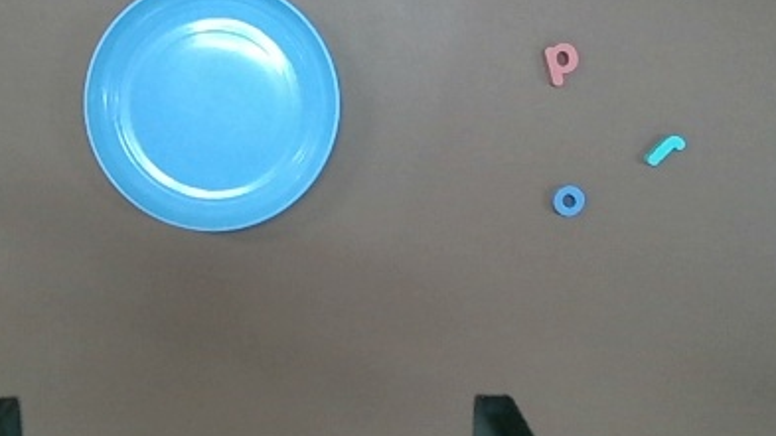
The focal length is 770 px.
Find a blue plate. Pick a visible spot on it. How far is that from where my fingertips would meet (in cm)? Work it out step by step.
Where the fingertips would meet: at (250, 412), depth ≈ 16.4 cm
Blue plate: at (210, 99), depth ≈ 61.1 cm
Ahead = object depth - fingertip depth = 61.1 - 16.4 = 44.7 cm
Right of the fingertips ≈ -6.0 cm
Down from the fingertips ≈ -8.1 cm
Distance = sqrt(ahead^2 + right^2 + down^2) = sqrt(44.7^2 + (-6.0)^2 + (-8.1)^2) = 45.8 cm
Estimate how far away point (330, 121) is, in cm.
59.8
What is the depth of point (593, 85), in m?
0.617
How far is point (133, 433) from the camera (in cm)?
63.3
